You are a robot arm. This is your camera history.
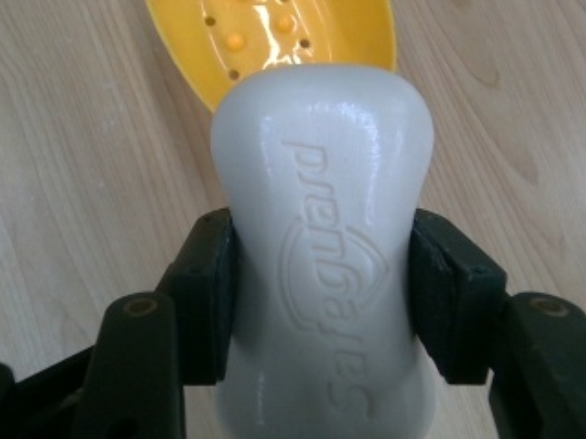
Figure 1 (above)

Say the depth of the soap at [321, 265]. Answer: 68 millimetres
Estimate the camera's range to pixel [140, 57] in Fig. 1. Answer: 177 millimetres
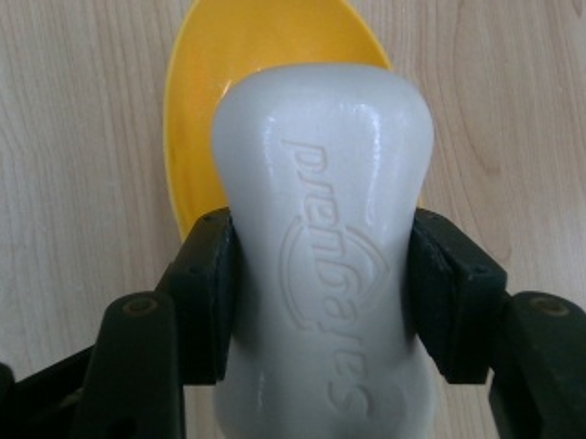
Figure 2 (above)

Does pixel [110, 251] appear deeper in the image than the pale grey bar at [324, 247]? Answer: Yes
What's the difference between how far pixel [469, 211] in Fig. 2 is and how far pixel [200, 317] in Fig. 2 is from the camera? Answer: 123 millimetres
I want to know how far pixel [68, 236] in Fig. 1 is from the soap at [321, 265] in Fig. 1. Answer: 144 millimetres
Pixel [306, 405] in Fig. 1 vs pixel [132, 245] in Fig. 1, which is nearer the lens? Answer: Pixel [306, 405] in Fig. 1
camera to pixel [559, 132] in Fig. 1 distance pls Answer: 196 millimetres
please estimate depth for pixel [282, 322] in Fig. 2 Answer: 70 millimetres
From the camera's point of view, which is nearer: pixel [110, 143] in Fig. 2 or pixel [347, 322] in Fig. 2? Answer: Pixel [347, 322] in Fig. 2
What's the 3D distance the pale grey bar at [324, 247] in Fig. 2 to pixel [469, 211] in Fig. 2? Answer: 142 millimetres
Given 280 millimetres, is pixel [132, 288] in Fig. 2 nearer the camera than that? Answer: Yes
